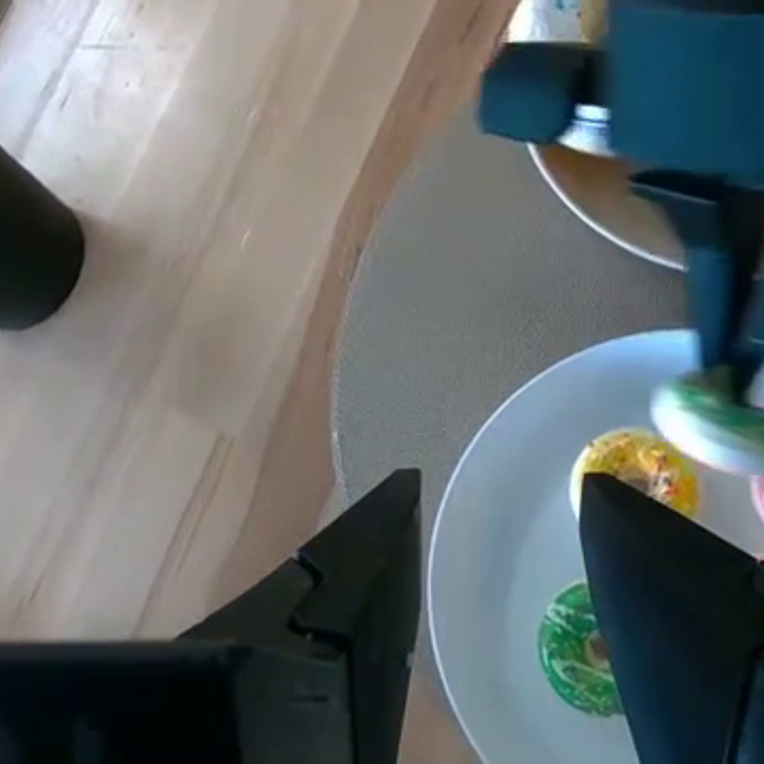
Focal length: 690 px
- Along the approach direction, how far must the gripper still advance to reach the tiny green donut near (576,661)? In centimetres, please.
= 10.8
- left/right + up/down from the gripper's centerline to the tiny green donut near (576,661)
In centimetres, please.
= 3.6 to the right and 12.7 down
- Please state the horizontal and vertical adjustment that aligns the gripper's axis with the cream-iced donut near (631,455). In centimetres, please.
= 6.0 to the right and 6.0 down
